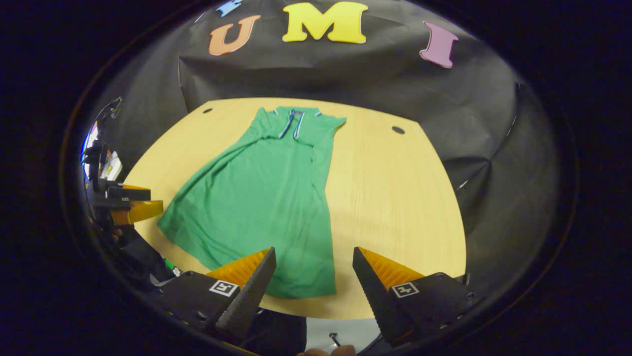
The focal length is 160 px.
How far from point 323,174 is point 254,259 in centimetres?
24.5

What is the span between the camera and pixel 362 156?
395 millimetres

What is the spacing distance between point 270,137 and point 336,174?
8.22 inches

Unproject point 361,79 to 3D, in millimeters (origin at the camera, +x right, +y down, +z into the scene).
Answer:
(183, -457, 505)

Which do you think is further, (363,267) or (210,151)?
(210,151)

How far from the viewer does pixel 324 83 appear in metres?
0.56

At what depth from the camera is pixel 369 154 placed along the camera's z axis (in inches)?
15.92

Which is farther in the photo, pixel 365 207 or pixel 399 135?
pixel 399 135

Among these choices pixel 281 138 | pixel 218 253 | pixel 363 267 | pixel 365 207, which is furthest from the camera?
pixel 281 138

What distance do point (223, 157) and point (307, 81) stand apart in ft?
1.69

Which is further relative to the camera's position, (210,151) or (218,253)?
(210,151)

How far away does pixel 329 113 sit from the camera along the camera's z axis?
534mm

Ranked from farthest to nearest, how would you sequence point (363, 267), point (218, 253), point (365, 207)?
point (365, 207) > point (218, 253) > point (363, 267)

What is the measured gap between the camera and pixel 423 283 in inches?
2.38

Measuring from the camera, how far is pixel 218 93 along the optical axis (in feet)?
2.14

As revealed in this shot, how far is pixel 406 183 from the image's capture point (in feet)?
1.13

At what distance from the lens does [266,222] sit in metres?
0.25

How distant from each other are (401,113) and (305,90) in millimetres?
441

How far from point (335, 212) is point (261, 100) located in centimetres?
61.6

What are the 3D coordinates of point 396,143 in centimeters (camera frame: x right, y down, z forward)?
(26.3, -12.8, 45.8)

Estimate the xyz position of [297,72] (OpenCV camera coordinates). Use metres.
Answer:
(-0.080, -0.513, 0.533)

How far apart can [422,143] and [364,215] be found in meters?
0.44

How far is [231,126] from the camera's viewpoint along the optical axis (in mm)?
452
